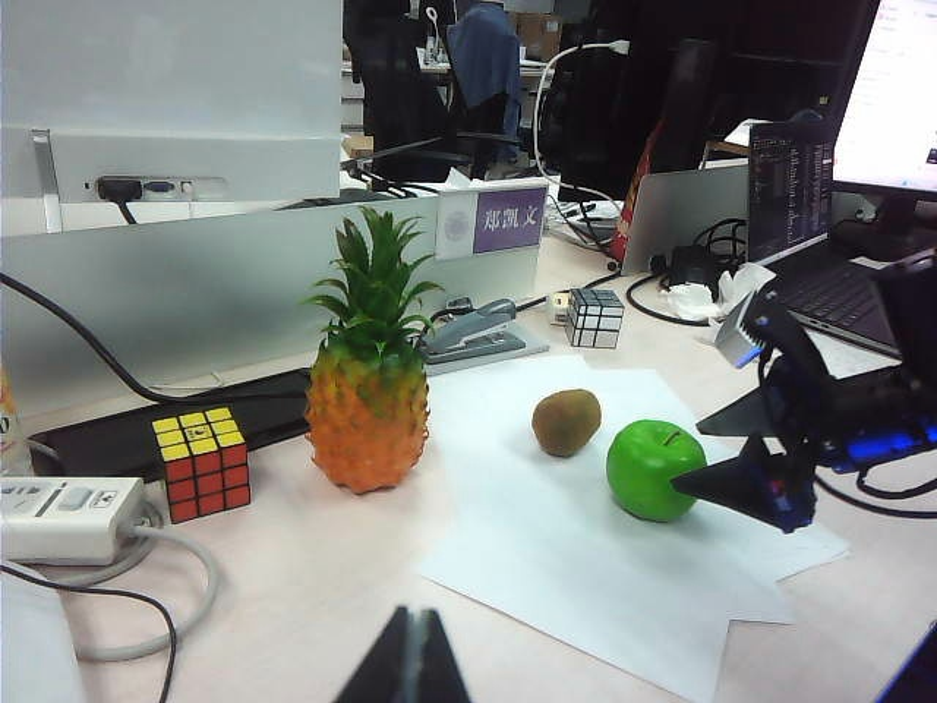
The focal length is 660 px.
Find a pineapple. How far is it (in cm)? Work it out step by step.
Position in the image: (366, 413)
Endpoints: (356, 492), (381, 215)
Size in the image = sqrt((381 - 356)**2 + (492 - 215)**2) = 278 px
Actual size ~ 22.2 cm
Distance from the camera = focal length * actual size / size in the image = 660 * 22.2 / 278 = 52.7 cm
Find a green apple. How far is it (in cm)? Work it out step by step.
Position in the image: (652, 450)
Endpoints: (638, 516), (668, 423)
Size in the image = sqrt((668 - 638)**2 + (516 - 423)**2) = 98 px
Actual size ~ 8.0 cm
Distance from the camera = focal length * actual size / size in the image = 660 * 8.0 / 98 = 53.9 cm
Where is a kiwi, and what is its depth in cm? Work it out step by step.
Position in the image: (567, 416)
Endpoints: (536, 437), (599, 406)
Size in the image = sqrt((599 - 536)**2 + (437 - 406)**2) = 70 px
Actual size ~ 6.6 cm
Distance from the camera = focal length * actual size / size in the image = 660 * 6.6 / 70 = 62.2 cm
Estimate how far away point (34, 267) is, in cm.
55.3
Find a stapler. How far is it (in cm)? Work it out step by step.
Position in the image: (479, 333)
Endpoints: (464, 316), (474, 356)
Size in the image = sqrt((474 - 464)**2 + (356 - 316)**2) = 41 px
Actual size ~ 4.9 cm
Distance from the camera = focal length * actual size / size in the image = 660 * 4.9 / 41 = 78.9 cm
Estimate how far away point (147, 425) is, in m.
0.599
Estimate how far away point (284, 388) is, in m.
0.675
